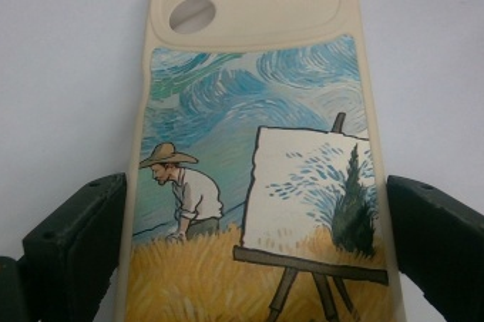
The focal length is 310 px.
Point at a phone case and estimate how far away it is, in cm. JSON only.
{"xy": [258, 260], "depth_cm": 7.2}
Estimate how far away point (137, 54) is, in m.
0.133
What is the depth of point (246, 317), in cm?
6.8
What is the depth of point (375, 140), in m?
0.083
